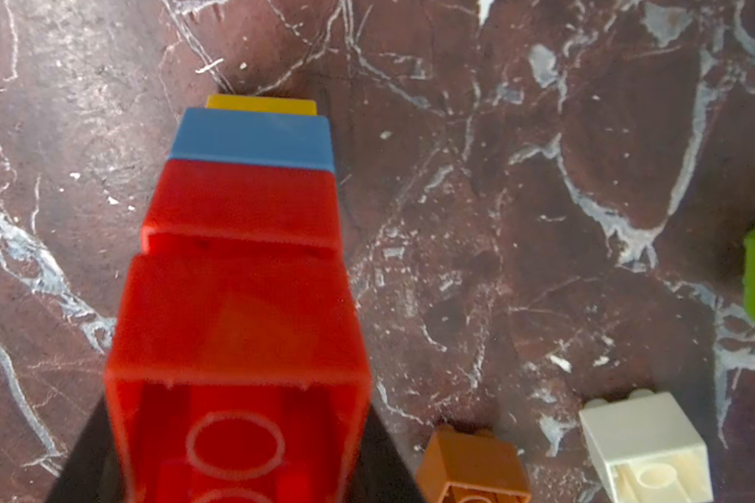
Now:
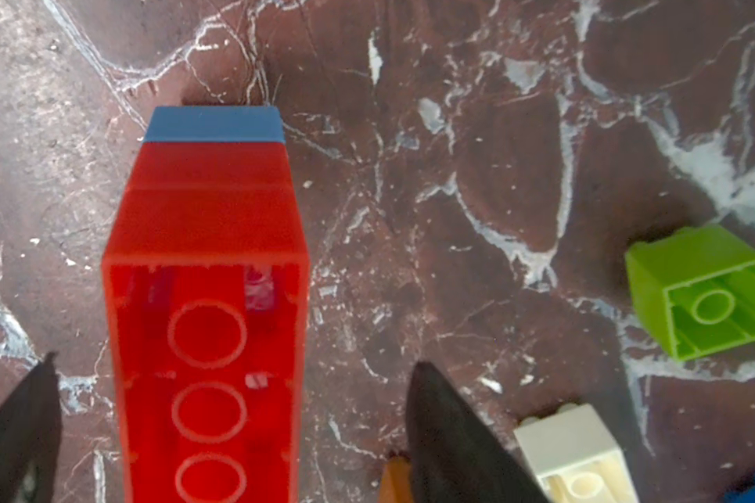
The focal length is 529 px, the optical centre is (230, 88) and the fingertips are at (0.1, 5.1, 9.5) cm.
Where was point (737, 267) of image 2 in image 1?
out of view
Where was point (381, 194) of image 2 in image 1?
[469, 152]
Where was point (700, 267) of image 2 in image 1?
out of view
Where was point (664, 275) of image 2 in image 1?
out of view
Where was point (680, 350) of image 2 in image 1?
out of view
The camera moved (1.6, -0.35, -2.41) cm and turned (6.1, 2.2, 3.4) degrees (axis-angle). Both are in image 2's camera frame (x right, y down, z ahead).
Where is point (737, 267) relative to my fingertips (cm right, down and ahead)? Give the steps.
Same point in image 1: out of view, so can't triangulate
Estimated depth ~ 17.0 cm
Right of the camera ~ 16.4 cm
Down from the camera ~ 5.4 cm
Offset = (right, down, depth) - fingertips = (16.4, 5.4, 17.0) - (0.1, 5.1, 9.5) = (16.3, 0.3, 7.5) cm
If I closed now, would that point be between the fingertips? no
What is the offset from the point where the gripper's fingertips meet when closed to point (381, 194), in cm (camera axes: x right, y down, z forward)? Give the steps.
Same point in image 1: (469, 152)
Lens distortion: small
With the camera's turn undone = (469, 152) rotated by (-6.1, -2.2, -3.4) degrees = (454, 195)
Parallax in x = 454 - 381 = 73 px
Pixels from centre = 454 - 230 = 224 px
Depth = (focal length * move right - pixels from centre * move ahead) / parallax = (529 * 1.6 - 224 * (-2.41)) / 73 = (846.4 - (-539.84)) / 73 = 1386.24 / 73 = 19.0 cm
Right of the camera ~ 5.4 cm
Down from the camera ~ 3.6 cm
Offset = (right, down, depth) - fingertips = (5.4, 3.6, 19.0) - (0.1, 5.1, 9.5) = (5.3, -1.5, 9.5) cm
If I closed now, would that point be between the fingertips? no
